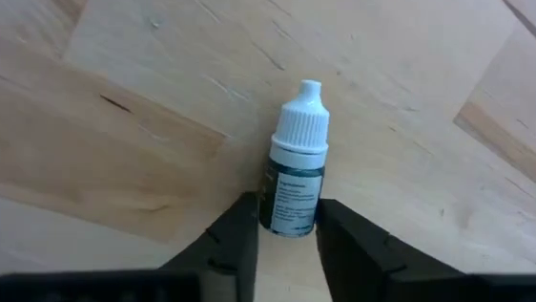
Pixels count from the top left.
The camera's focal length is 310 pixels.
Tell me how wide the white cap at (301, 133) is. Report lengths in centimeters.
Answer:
1.4 cm
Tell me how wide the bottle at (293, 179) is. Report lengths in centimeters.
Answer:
1.6 cm
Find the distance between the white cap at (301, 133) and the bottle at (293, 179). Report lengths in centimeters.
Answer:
1.4 cm
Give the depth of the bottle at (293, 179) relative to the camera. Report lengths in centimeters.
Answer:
8.9 cm
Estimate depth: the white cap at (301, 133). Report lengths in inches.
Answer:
3.4 in
